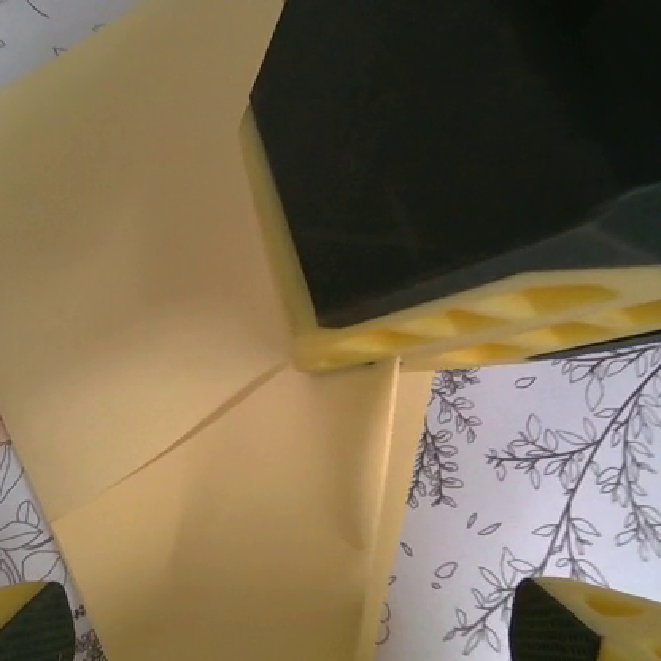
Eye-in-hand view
What's the lateral misalignment of the yellow sheet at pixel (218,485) relative to the jaws, in mm? Leave out the unit. Use signs: + is right.
-15
Would moving the gripper 70 mm in its pointing direction leave it still before the yellow sheet?
no
